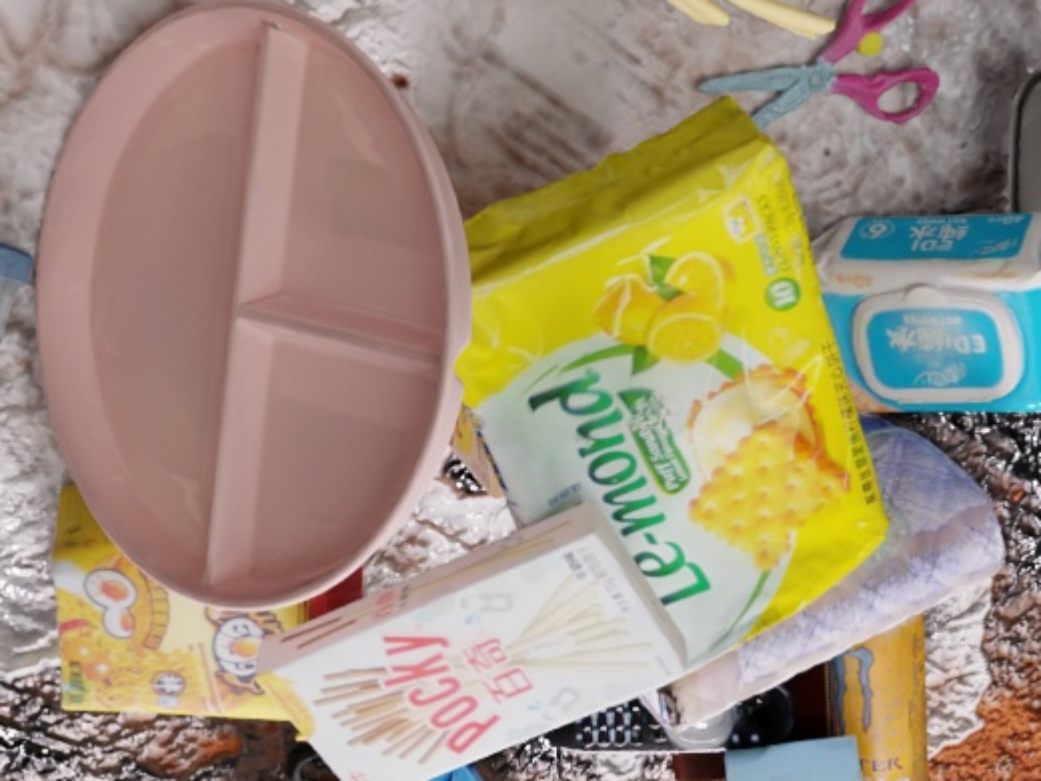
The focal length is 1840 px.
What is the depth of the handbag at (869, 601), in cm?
92.8
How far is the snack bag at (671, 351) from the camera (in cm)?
77.7
